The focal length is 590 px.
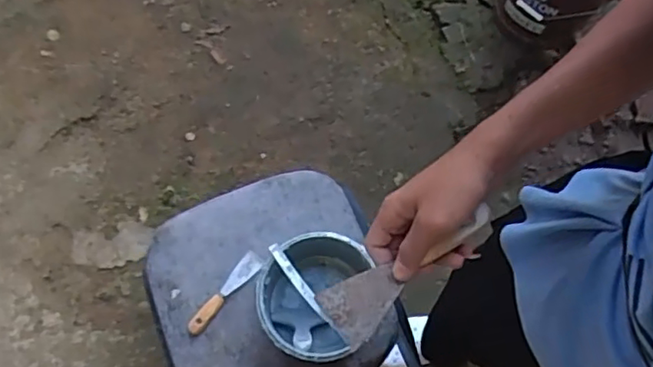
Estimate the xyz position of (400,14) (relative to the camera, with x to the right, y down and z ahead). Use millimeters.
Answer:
(213, -487, 1706)

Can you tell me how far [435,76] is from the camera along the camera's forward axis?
1.634 meters

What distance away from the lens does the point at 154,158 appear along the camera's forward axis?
1582 mm

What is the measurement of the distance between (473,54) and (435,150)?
300 millimetres

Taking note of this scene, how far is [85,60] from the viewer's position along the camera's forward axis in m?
1.665

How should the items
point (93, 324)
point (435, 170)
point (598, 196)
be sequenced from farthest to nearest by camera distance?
1. point (93, 324)
2. point (598, 196)
3. point (435, 170)

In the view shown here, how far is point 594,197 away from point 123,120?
1.352 metres

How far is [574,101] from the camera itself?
47.4cm

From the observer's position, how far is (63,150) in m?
1.575

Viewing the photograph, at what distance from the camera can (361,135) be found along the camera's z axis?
1.598 m

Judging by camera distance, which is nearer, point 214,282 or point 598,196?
point 598,196

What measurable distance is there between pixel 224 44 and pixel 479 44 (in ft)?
2.354

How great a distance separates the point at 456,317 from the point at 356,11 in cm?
89.7

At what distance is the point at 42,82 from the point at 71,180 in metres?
0.304

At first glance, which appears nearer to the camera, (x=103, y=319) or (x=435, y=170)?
(x=435, y=170)

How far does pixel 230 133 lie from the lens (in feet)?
5.285

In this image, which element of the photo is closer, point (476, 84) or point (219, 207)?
point (219, 207)

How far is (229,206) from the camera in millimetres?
1091

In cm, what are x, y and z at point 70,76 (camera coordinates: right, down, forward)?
(-71.2, -29.8, 164.9)

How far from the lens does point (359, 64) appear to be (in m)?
1.662

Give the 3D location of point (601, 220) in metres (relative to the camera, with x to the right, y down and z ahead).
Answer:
(0.235, 0.032, 0.506)

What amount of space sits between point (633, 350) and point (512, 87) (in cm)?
129.2

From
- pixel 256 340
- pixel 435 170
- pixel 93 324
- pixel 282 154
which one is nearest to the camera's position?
pixel 435 170
